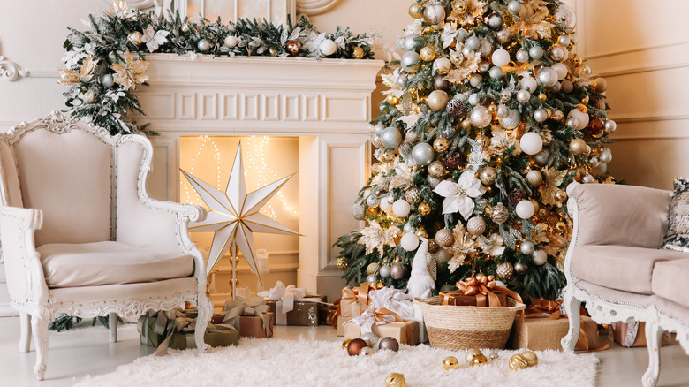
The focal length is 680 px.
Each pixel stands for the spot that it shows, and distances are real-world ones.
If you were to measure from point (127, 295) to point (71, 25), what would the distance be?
79.6 inches

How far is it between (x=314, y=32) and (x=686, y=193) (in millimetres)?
2282

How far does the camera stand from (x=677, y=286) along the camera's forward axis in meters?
2.37

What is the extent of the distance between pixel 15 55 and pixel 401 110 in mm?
2300

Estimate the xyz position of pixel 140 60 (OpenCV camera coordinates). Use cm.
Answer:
(-115, -75, 383)

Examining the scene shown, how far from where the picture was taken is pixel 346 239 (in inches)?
161

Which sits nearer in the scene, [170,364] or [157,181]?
[170,364]

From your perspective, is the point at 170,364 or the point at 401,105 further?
the point at 401,105

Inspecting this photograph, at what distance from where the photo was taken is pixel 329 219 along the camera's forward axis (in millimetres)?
4219

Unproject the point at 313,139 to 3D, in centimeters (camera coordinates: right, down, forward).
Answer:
(-20, -34, 430)

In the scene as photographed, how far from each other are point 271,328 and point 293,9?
1.99 metres

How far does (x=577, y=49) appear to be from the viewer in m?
4.59

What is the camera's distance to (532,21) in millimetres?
3637

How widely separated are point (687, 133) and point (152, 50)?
3.05 metres

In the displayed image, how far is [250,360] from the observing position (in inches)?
114

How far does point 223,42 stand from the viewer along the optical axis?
400 cm

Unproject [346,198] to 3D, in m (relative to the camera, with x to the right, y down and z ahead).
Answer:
(0.01, 0.03, 4.25)

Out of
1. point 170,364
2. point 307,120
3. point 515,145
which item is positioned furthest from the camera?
point 307,120

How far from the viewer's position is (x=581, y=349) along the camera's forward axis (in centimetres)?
318

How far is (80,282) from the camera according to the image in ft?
9.08

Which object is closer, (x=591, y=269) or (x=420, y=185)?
(x=591, y=269)

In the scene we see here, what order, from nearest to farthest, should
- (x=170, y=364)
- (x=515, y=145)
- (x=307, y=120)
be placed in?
1. (x=170, y=364)
2. (x=515, y=145)
3. (x=307, y=120)

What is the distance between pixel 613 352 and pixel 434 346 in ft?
2.75
